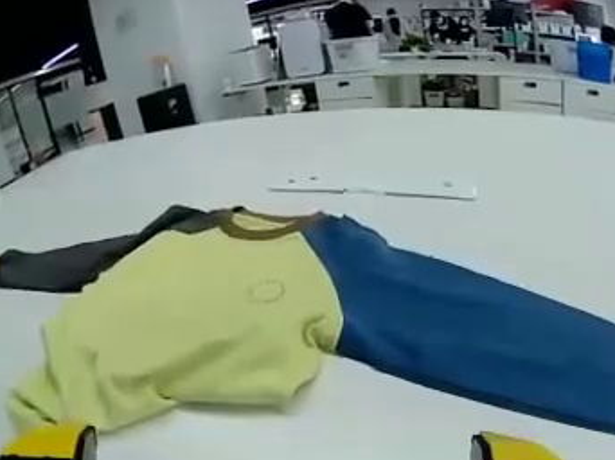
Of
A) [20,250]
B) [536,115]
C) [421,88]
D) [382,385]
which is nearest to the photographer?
[382,385]

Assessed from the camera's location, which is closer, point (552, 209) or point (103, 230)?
point (552, 209)

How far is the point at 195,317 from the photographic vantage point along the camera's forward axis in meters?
0.30

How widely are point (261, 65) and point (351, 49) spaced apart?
0.67 m

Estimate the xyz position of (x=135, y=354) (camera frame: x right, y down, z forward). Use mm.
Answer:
(-123, 90, 244)

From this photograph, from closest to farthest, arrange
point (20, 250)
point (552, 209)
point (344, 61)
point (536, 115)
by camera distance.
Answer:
1. point (552, 209)
2. point (20, 250)
3. point (536, 115)
4. point (344, 61)

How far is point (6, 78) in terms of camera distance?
4.21 m

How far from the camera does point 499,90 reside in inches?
75.42

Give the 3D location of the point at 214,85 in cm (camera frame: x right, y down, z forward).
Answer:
(-70.1, -114.2, 275.5)

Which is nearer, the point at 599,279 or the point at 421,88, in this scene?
the point at 599,279

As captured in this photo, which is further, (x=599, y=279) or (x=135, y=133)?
(x=135, y=133)

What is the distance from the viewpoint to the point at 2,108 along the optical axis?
13.860 ft

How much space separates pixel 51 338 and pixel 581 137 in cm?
93.4

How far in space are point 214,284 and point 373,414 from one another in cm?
19.7

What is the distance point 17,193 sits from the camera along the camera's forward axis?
106.2cm

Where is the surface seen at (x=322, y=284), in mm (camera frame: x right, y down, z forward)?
(13, 47, 323)

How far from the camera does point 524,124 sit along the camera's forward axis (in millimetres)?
743

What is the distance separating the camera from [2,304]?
1.240 feet

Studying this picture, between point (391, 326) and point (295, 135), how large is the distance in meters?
0.67

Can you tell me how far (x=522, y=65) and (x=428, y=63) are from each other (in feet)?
2.41

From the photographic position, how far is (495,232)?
14.37 inches

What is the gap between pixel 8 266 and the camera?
478 mm

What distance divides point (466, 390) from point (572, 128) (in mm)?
793
